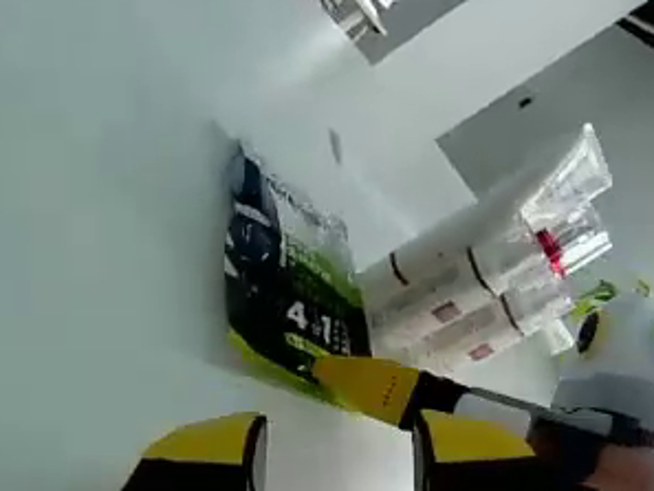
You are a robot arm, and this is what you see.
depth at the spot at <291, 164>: 0.338 m
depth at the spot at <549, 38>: 2.396 m
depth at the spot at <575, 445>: 0.155 m
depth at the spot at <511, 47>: 2.444 m
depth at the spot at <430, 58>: 2.496 m
